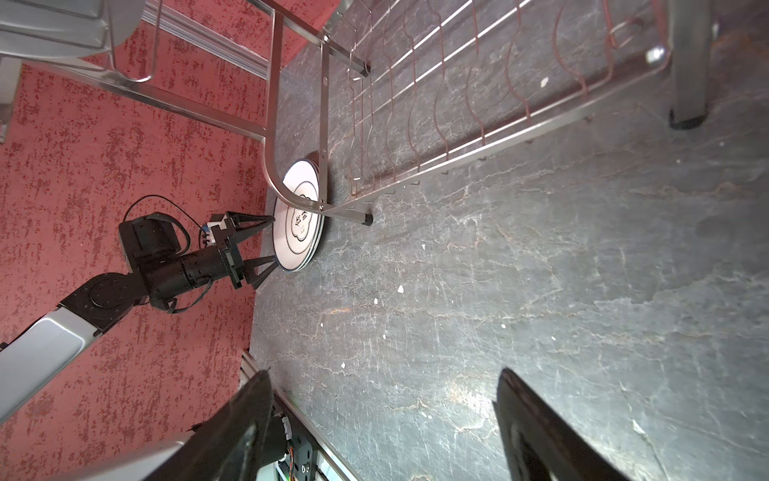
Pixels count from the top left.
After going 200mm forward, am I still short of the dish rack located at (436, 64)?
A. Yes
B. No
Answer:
A
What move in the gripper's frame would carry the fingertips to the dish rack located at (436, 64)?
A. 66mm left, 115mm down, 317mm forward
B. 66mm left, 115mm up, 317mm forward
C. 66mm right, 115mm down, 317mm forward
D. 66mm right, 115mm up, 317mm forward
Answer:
D
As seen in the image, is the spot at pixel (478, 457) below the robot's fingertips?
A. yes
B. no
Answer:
A
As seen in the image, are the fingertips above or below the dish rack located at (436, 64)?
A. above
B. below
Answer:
B
